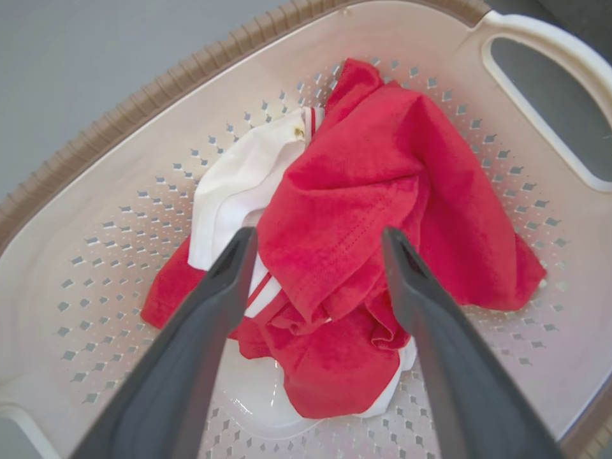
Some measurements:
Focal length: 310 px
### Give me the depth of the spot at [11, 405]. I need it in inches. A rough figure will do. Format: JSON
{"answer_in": 5}

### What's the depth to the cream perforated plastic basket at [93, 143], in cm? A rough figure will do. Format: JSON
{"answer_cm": 12}

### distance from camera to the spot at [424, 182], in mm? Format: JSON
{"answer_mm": 172}

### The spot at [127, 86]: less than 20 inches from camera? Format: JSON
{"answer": true}

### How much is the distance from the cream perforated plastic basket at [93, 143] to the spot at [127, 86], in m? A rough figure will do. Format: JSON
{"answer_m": 0.18}

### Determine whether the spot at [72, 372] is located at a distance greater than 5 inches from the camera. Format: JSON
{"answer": true}

